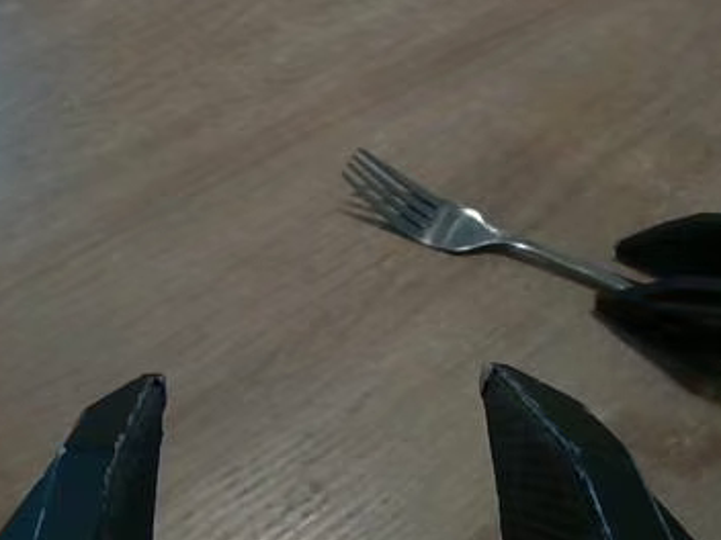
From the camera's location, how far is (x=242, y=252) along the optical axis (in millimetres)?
295

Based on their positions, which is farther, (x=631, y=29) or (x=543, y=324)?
(x=631, y=29)

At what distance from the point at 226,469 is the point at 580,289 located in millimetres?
136

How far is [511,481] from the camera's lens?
10.2 cm

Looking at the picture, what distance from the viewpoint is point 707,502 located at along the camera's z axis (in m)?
0.251

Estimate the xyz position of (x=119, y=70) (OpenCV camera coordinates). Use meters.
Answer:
(-0.104, -0.087, 0.357)

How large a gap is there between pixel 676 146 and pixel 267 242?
16.6 centimetres

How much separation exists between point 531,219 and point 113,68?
187 mm

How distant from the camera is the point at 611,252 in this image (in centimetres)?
30.6

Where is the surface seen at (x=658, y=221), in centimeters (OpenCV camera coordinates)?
(10.5, -1.7, 31.6)

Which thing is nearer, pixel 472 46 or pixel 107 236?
pixel 107 236

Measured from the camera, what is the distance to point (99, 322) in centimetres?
27.0

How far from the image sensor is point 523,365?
273mm

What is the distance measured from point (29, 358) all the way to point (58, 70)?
15.3 centimetres

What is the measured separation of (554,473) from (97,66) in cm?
32.1

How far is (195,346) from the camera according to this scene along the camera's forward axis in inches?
10.53

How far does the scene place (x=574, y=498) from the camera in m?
0.084

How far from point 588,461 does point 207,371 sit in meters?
0.191

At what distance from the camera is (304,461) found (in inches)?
9.62

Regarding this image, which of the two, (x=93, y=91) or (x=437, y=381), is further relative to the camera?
(x=93, y=91)

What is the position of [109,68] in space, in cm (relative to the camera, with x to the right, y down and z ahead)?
(-10.9, -8.8, 35.7)
